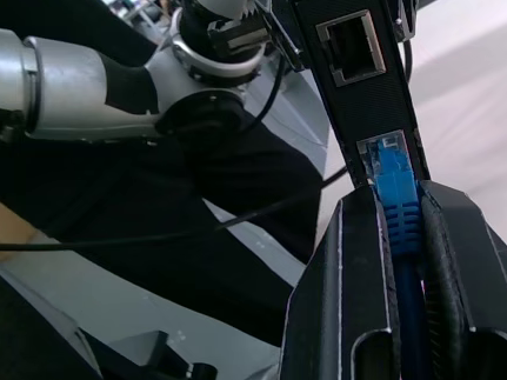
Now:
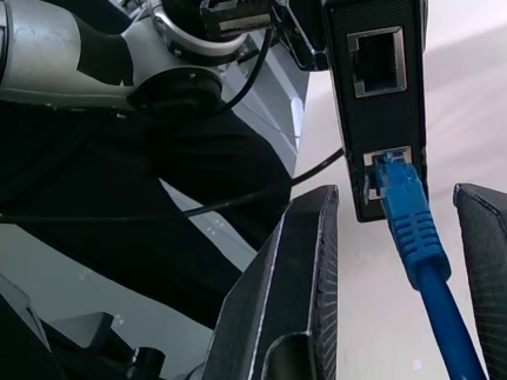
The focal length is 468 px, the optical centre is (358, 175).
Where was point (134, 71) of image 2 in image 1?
[158, 99]
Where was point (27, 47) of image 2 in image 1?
[58, 88]
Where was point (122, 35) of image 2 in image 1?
[146, 67]
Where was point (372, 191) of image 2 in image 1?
moved
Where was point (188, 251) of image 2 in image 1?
[235, 266]
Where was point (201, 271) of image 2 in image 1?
[249, 285]
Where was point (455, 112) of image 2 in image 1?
[479, 109]
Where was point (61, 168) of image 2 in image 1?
[110, 196]
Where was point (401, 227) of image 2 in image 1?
moved
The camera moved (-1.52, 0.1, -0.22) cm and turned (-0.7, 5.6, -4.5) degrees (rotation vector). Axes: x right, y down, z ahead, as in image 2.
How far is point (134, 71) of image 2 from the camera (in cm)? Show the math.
In image 1: (158, 99)
Lens distortion: small
Corrected for the turn = (158, 99) rotated by (0.7, -5.6, 4.5) degrees = (108, 71)
Disparity in x = 108 - 134 = -26 px
Pixels from centre = 108 - 358 = -250 px
Depth = (focal length × move right - pixels from centre × move ahead) / disparity = (468 × (-1.52) - (-250) × (-0.22)) / (-26) = (-711.36 - 55) / (-26) = -766.36 / (-26) = 29.5 cm
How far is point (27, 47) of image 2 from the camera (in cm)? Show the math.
In image 1: (58, 88)
Lens distortion: small
Corrected for the turn = (58, 88) rotated by (0.7, -5.6, 4.5) degrees = (-3, 49)
Disparity in x = -3 - 27 = -30 px
Pixels from centre = -3 - 358 = -361 px
Depth = (focal length × move right - pixels from centre × move ahead) / disparity = (468 × (-1.52) - (-361) × (-0.22)) / (-30) = (-711.36 - 79.42) / (-30) = -790.78 / (-30) = 26.4 cm
